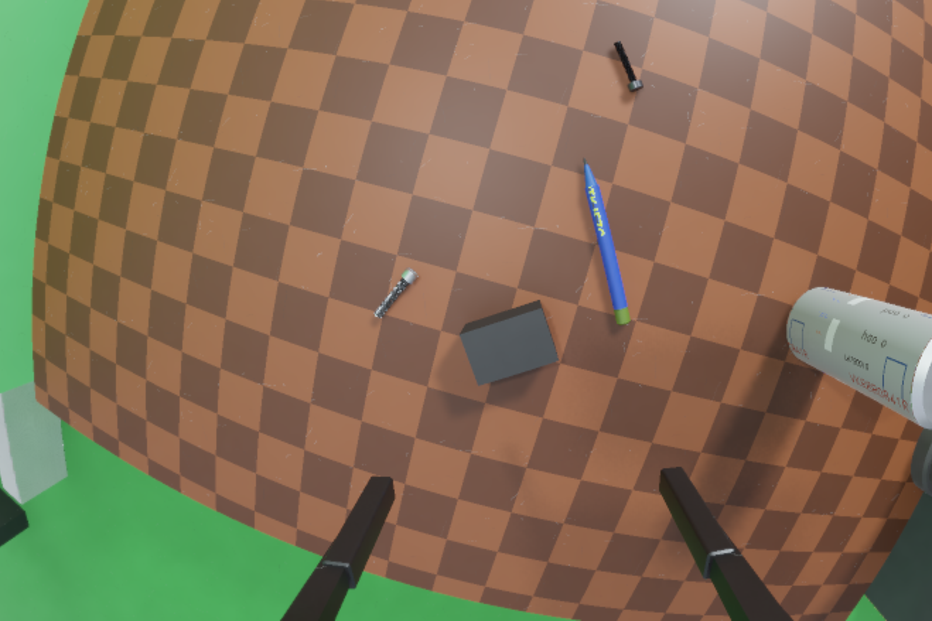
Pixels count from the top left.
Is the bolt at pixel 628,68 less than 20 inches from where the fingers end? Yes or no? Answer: yes
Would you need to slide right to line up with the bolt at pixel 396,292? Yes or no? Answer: no
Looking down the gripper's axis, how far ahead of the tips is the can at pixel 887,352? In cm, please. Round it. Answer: About 7 centimeters, forward only.
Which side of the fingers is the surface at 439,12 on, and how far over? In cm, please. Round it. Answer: Something like 5 centimeters to the left.
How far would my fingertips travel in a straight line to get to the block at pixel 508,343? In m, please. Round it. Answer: I estimate 0.15 meters.
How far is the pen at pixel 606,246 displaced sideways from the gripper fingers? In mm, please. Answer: 49 millimeters to the right, more or less.
